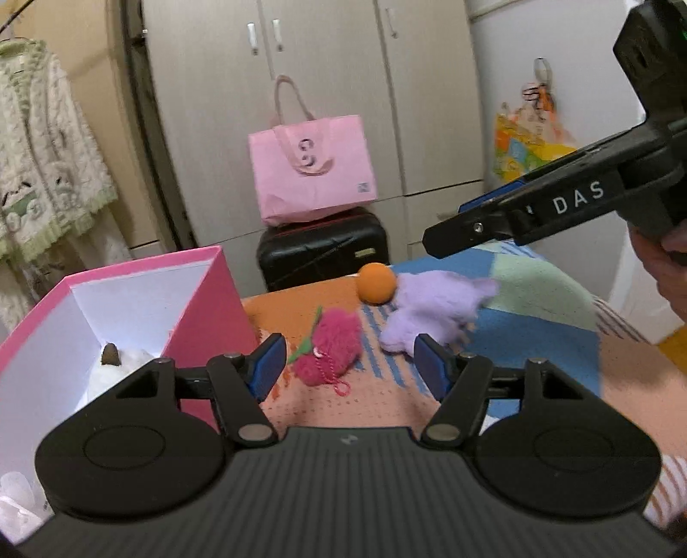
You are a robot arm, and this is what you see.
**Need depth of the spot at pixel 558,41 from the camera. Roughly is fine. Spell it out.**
Five hundred thirty millimetres

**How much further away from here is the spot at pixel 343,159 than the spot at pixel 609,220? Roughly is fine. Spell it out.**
Two hundred fifty millimetres

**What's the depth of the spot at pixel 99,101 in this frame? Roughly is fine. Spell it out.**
Seven hundred fourteen millimetres

